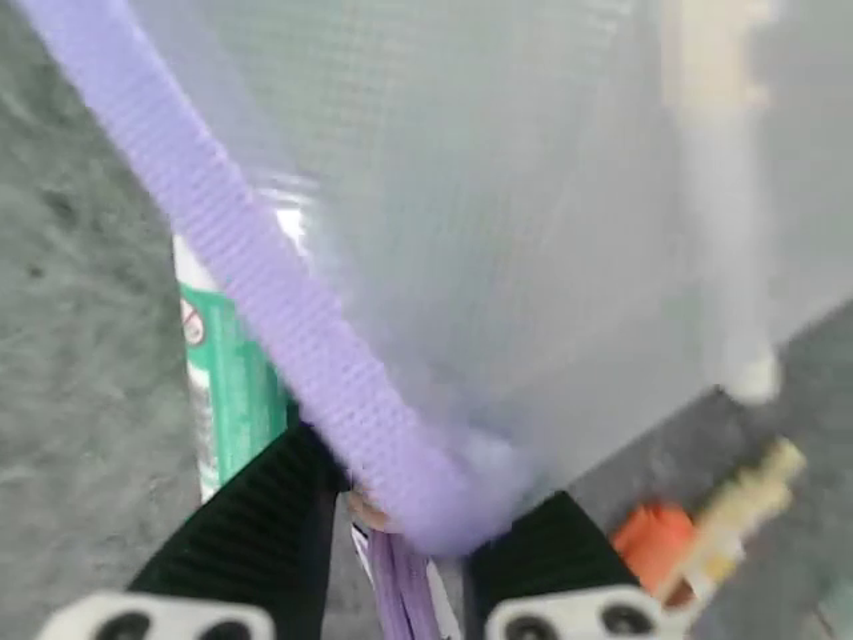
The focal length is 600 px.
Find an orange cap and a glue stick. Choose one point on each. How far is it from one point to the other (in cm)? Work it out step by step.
Orange cap: at (653, 542), depth ~ 15.6 cm
Glue stick: at (220, 388), depth ~ 12.1 cm
Difference across the image ~ 10.9 cm
Depth difference = 15.6 - 12.1 = 3.5 cm
Straight-line distance = sqrt(difference across the image**2 + depth difference**2) = sqrt(10.9**2 + 3.5**2) = 11.4 cm
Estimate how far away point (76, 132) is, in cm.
11.6
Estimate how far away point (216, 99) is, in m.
0.112
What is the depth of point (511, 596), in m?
0.078
